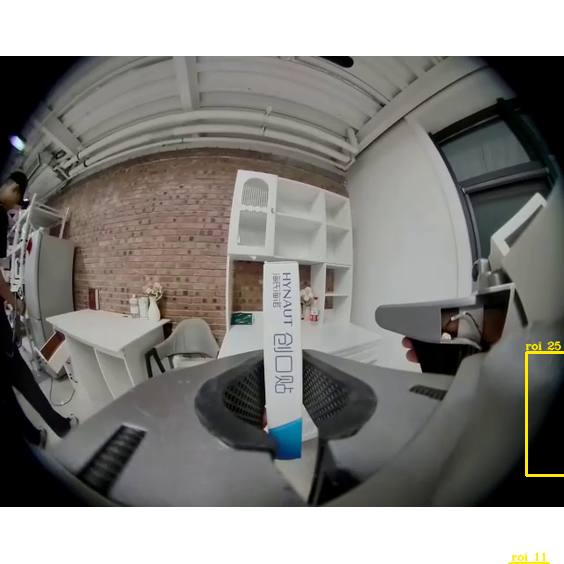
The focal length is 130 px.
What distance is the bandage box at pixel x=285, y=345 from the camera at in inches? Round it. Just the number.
3
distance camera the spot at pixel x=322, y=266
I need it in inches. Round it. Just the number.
41
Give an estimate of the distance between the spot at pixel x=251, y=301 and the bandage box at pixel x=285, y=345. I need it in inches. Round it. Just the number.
45
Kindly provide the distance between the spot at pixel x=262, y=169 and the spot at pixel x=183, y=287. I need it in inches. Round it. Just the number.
56
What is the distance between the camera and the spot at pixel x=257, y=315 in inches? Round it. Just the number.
43
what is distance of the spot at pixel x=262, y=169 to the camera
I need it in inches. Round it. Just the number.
46
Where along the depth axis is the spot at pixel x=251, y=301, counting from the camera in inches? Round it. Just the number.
46
